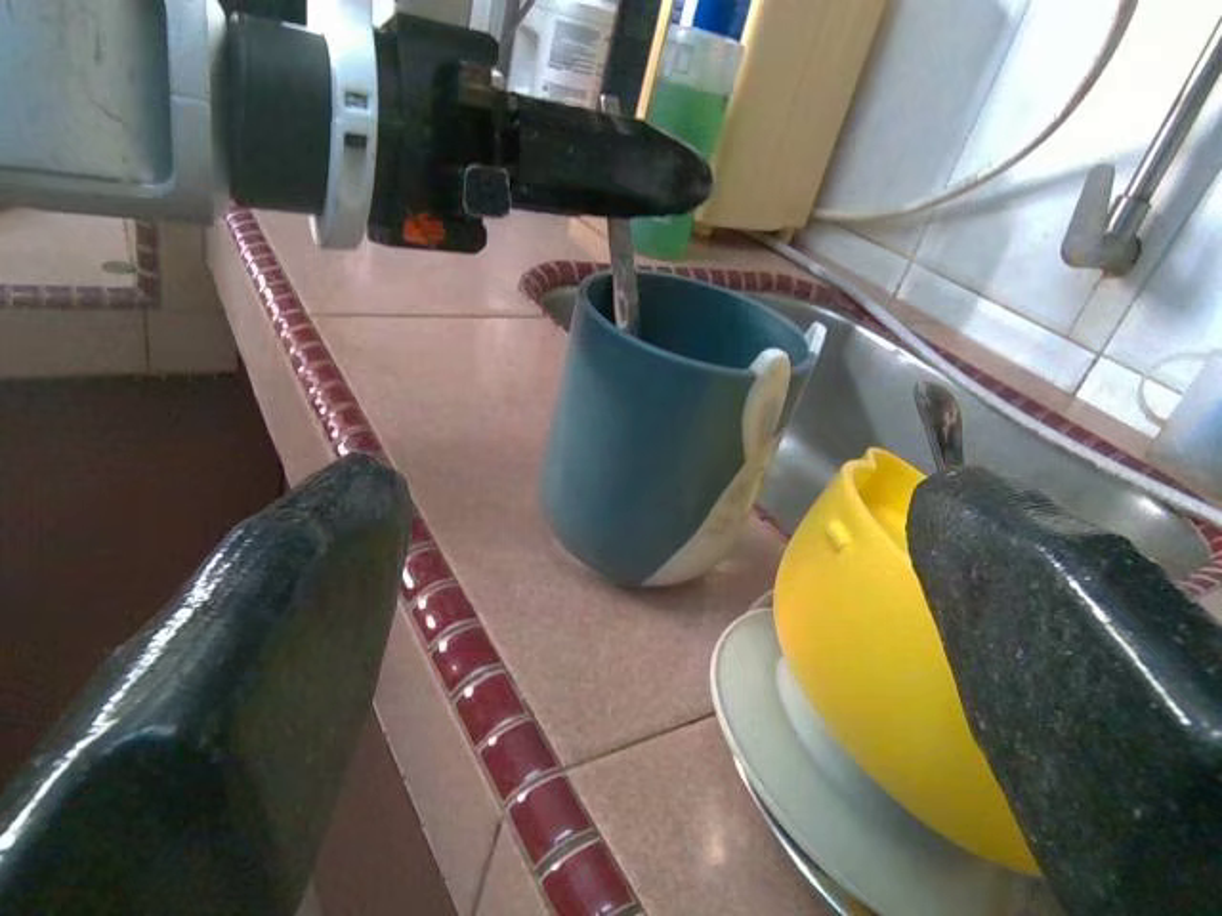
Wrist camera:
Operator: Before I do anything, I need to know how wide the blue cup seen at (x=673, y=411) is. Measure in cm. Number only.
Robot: 7.6
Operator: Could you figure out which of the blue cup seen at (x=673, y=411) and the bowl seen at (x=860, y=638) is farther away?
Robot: blue cup
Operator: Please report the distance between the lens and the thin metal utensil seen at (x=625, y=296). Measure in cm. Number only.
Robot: 27.5
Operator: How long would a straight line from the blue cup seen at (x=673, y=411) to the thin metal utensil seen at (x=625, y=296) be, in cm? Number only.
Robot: 6.2
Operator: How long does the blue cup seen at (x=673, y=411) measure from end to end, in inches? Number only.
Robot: 4.5
